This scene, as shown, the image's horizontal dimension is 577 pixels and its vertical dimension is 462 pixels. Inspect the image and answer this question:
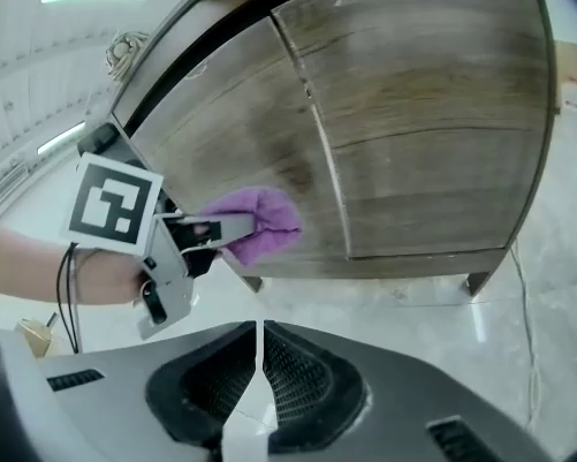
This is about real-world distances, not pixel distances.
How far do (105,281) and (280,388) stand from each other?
16.1cm

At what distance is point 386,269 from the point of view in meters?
0.391

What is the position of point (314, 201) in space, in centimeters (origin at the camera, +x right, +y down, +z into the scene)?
(4.8, -5.4, 31.3)

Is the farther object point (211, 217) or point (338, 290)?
point (338, 290)

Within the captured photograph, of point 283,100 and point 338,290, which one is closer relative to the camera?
point 283,100

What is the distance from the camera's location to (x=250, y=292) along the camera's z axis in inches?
27.46

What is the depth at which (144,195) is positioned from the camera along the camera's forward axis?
99 mm

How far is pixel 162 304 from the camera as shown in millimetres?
127

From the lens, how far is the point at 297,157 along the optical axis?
261 mm

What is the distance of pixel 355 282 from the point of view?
1.872 feet

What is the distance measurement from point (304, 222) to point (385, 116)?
0.747 ft

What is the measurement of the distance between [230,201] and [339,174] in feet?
0.570

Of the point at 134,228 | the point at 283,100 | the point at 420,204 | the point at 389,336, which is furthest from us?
the point at 389,336

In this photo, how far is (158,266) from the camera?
0.110 metres

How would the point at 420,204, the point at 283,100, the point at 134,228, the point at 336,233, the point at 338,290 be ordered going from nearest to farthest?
1. the point at 134,228
2. the point at 283,100
3. the point at 420,204
4. the point at 336,233
5. the point at 338,290

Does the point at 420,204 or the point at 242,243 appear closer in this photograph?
the point at 242,243

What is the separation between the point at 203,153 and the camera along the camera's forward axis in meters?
0.281

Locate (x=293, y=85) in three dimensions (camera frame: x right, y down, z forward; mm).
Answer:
(12, -186, 189)

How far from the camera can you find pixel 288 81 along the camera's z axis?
0.608 feet

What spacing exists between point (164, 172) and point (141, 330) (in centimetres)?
34.5

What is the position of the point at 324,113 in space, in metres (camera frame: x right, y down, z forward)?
(0.051, -0.155, 0.209)

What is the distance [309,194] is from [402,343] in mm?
476

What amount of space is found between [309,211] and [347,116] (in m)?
0.174
